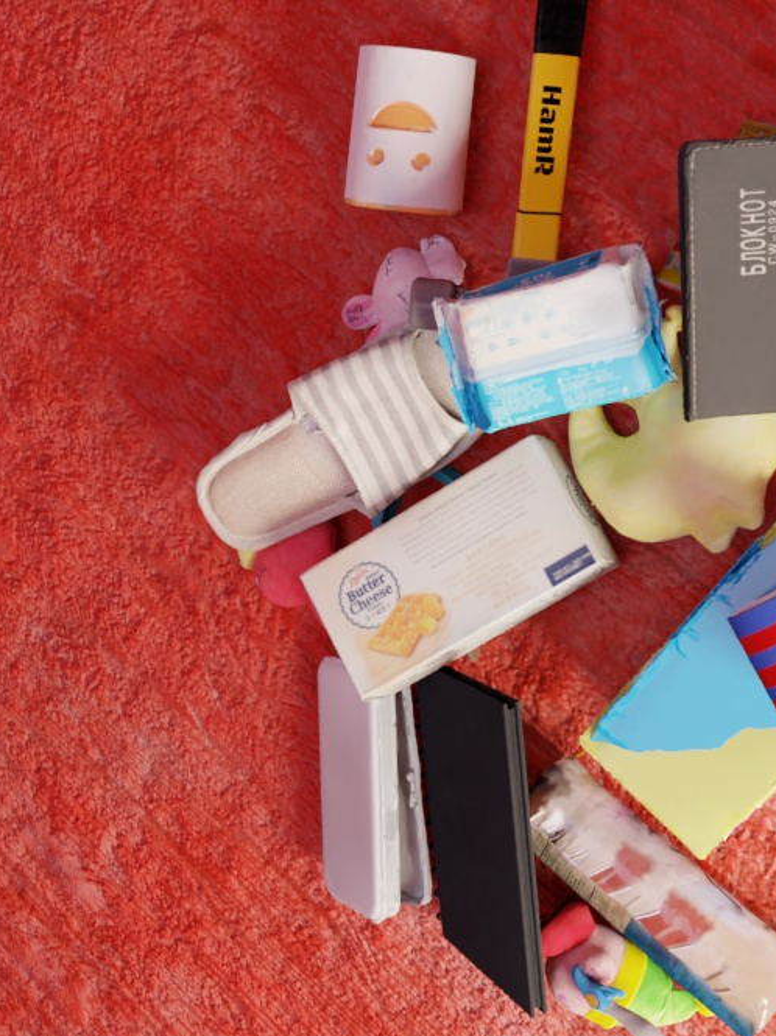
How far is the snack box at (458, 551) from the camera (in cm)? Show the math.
Endpoints: (330, 640), (583, 494)
True size ~ 20.9 cm
Size in the image = sqrt((583 - 330)**2 + (640 - 494)**2) = 292 px
Focal length ~ 1430 px
Depth = focal length * true size / size in the image = 1430 * 20.9 / 292 = 102.4 cm
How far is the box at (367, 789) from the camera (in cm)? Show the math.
Endpoints: (342, 662), (352, 910)
True size ~ 19.7 cm
Size in the image = sqrt((352 - 342)**2 + (910 - 662)**2) = 248 px
Depth = focal length * true size / size in the image = 1430 * 19.7 / 248 = 113.6 cm
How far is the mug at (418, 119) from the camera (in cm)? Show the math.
Endpoints: (419, 48), (401, 212)
True size ~ 11.3 cm
Size in the image = sqrt((419 - 401)**2 + (212 - 48)**2) = 165 px
Depth = focal length * true size / size in the image = 1430 * 11.3 / 165 = 97.9 cm
